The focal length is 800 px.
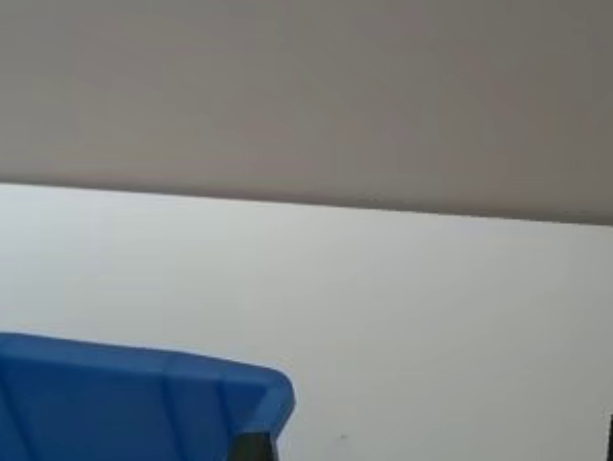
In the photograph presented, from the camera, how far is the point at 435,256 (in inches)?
19.54

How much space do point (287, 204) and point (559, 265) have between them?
0.204 m

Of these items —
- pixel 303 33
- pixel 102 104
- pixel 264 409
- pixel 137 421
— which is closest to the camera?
pixel 264 409

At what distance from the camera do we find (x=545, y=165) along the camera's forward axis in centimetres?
51.3

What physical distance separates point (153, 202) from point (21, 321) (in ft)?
0.490

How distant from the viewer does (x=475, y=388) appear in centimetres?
38.7

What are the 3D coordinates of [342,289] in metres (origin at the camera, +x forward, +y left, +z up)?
(0.479, -0.022, -0.035)

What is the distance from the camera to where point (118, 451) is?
34.1 cm

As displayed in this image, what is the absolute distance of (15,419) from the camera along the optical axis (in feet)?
1.153

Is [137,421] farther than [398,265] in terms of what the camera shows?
No

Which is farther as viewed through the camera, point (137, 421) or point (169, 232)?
point (169, 232)

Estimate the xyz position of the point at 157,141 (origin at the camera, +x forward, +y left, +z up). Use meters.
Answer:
(0.607, 0.107, 0.065)

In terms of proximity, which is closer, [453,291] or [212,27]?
[453,291]

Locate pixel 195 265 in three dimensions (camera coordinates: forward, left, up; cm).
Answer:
(52.2, 6.9, -2.2)

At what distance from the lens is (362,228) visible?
1.763ft

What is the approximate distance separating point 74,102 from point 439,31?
28.0cm

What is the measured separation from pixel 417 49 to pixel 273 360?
218mm

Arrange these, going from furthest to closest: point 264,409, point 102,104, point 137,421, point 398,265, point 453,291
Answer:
point 102,104
point 398,265
point 453,291
point 137,421
point 264,409

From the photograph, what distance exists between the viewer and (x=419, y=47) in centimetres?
50.5

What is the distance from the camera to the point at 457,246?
19.90 inches

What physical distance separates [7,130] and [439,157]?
0.337m

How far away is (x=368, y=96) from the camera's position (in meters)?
0.533

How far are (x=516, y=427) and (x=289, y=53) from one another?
0.293m
